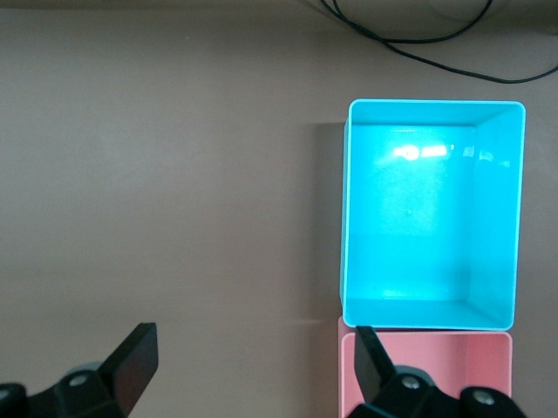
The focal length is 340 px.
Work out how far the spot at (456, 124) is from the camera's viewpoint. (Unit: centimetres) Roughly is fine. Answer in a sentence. I'd estimate 56 cm.
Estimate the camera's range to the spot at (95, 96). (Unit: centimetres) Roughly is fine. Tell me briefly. Approximately 57 cm.
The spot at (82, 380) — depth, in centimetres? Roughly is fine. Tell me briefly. Depth: 11 cm.
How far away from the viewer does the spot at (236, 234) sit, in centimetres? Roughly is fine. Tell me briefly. Depth: 58 cm.
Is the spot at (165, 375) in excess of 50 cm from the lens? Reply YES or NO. YES
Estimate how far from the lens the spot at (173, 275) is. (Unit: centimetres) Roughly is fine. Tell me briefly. Looks like 58 cm.
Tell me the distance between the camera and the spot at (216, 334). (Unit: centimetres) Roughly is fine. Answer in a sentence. It's 59 cm away.
